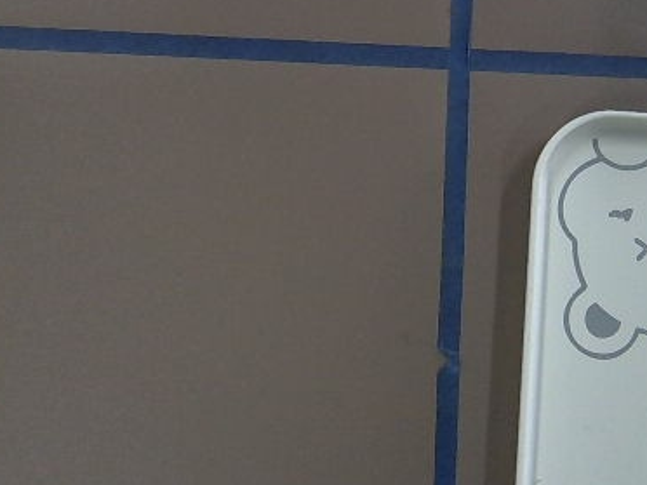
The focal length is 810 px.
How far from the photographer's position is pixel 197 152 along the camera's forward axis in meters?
0.362

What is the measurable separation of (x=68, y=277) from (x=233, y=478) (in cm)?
11.5

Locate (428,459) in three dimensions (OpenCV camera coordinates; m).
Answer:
(0.047, 0.097, 0.363)

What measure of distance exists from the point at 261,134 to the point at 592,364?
0.591 feet

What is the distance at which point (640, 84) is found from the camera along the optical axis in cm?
35.9

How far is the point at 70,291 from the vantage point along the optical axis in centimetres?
36.3

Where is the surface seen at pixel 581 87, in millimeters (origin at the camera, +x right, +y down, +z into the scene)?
(117, -70, 359)

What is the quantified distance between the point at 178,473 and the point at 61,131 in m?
0.159

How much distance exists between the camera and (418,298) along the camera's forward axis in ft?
1.187

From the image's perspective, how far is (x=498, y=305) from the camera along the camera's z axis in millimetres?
361

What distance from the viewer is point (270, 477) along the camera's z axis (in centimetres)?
36.4

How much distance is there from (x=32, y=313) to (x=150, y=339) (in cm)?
5.3

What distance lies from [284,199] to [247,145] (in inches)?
1.14

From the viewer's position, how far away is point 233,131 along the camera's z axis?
1.185 feet

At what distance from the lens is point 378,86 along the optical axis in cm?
36.0

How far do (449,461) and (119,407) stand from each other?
14.8 cm

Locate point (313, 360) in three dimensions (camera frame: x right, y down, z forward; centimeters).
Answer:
(-0.4, 5.3, 36.3)

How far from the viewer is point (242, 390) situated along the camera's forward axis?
0.364 m
